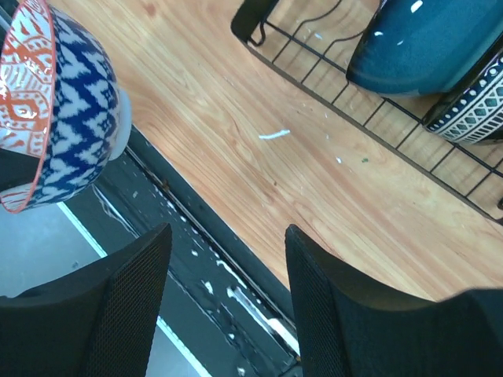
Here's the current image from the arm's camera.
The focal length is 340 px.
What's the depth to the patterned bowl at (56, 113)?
I'd say 0.146 metres.

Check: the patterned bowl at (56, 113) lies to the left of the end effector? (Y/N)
Y

